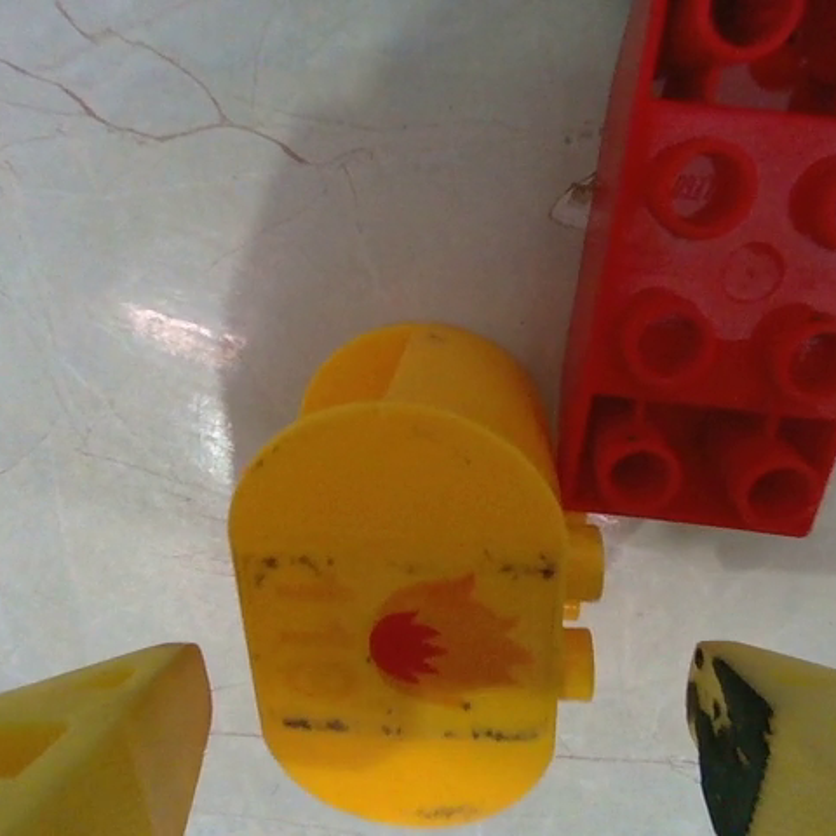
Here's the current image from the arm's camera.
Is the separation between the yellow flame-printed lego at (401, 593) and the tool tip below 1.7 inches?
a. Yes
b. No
a. Yes
